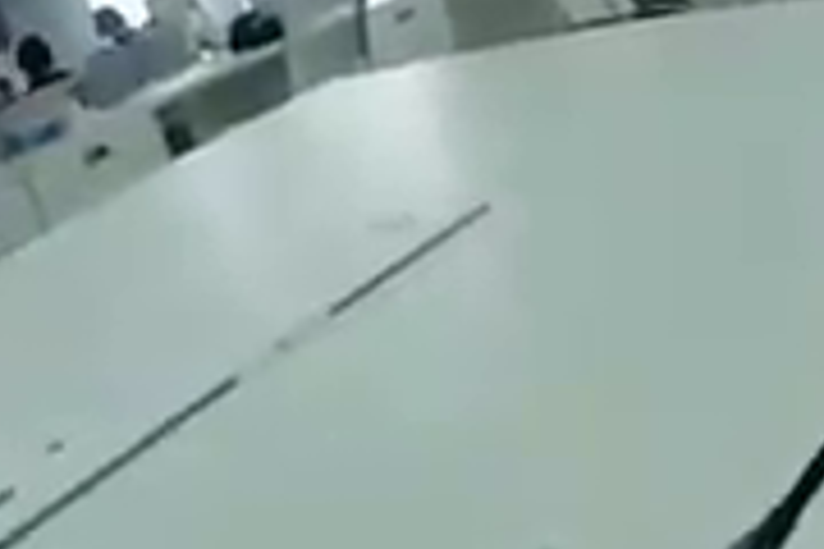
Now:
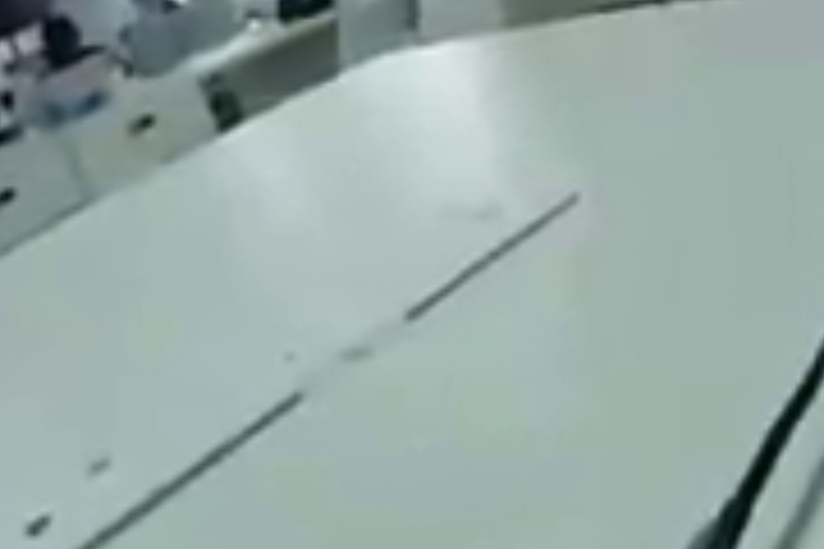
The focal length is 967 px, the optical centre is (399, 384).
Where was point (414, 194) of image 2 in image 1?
[347, 207]
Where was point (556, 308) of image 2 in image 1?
[465, 298]
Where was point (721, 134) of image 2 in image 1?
[628, 144]
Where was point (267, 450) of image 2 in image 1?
[207, 426]
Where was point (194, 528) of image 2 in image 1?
[141, 492]
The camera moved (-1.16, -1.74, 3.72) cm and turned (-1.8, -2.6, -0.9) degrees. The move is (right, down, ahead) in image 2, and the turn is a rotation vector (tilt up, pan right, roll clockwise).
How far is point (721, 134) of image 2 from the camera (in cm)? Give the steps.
Match in image 1: (628, 144)
Lens distortion: too large to triangulate
Depth by eye ≈ 43.0 cm
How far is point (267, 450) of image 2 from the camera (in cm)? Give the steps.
Match in image 1: (207, 426)
Lens distortion: small
Corrected for the turn = (207, 426) rotated by (1.8, 2.6, 0.9) degrees = (252, 393)
Shift in y = 393 − 450 = -57 px
Pixels from centre = 393 − 384 = 9 px
Depth = (focal length × move down − pixels from centre × move ahead) ÷ shift = (967 × (-1.74) − 9 × 3.72) ÷ (-57) = (-1682.58 − 33.48) ÷ (-57) = -1716.06 ÷ (-57) = 30.1 cm
